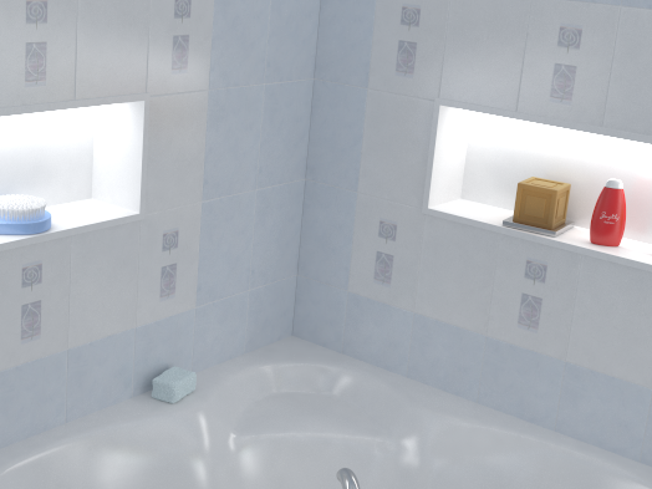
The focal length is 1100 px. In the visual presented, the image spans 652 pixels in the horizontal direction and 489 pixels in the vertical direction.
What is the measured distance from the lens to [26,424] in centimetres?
288

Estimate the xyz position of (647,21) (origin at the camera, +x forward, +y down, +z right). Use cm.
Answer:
(289, -57, 83)

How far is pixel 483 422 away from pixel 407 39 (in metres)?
1.16

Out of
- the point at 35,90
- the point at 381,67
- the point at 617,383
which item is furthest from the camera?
the point at 381,67

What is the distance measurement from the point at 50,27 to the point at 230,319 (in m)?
1.21

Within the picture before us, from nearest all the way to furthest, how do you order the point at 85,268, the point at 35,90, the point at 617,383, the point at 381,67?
the point at 35,90, the point at 85,268, the point at 617,383, the point at 381,67

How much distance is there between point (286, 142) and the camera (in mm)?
3510

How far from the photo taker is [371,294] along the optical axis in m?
3.57

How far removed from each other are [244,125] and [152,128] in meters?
0.39

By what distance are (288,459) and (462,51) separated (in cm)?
130

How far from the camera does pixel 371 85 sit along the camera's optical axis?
11.2ft

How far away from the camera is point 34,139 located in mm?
2916

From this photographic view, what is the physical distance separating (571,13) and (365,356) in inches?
50.5

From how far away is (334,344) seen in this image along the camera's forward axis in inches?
145

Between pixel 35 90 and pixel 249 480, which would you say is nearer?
pixel 35 90

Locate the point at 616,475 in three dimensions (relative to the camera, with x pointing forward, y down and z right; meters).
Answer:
(3.09, 0.63, 0.79)

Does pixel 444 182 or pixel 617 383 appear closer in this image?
pixel 617 383

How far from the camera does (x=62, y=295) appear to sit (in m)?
2.88

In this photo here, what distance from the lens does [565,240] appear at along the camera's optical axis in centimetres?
315

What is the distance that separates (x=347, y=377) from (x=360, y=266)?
357mm

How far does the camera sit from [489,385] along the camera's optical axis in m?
3.37

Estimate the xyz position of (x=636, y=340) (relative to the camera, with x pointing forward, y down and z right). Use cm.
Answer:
(307, 26, 84)

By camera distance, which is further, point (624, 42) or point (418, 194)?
point (418, 194)
